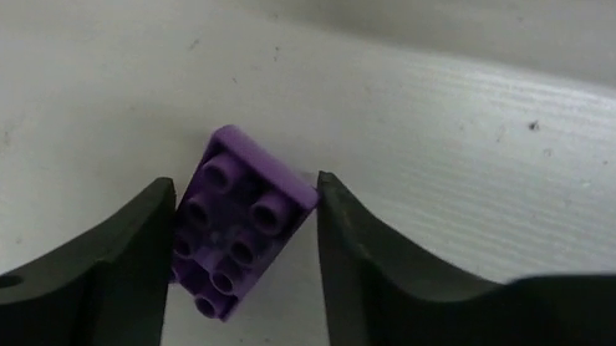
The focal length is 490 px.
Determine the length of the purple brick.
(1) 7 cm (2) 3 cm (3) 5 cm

(3)

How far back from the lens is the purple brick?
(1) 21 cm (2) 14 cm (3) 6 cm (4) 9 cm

(2)

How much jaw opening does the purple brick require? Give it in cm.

3 cm.

